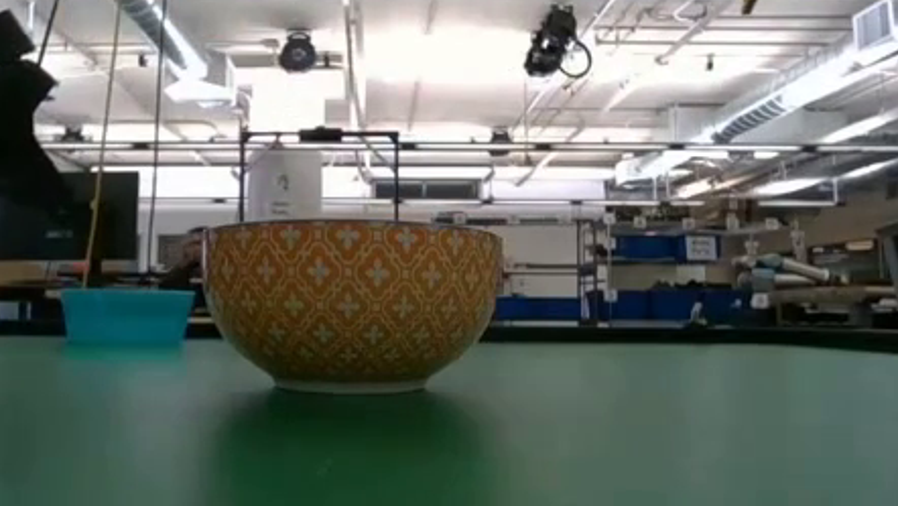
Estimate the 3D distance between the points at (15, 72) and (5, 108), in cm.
2.4
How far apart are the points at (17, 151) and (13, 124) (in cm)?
7.0
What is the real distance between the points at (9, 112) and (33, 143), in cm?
7.1
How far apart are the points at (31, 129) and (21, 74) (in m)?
0.066
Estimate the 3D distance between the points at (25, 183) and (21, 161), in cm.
1.5
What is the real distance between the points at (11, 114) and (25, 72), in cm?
2.8
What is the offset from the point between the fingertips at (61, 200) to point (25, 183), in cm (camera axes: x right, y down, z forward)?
-0.3, -0.8, -4.7
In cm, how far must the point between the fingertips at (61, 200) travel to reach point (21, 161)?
5.4
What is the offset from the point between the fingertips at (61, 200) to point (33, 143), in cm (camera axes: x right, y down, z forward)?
0.1, -3.7, -4.6
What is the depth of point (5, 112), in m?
0.387
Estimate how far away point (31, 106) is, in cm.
39.9
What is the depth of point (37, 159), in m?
0.463
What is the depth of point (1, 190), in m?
0.487
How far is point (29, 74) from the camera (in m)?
0.399
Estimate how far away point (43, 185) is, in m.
0.468
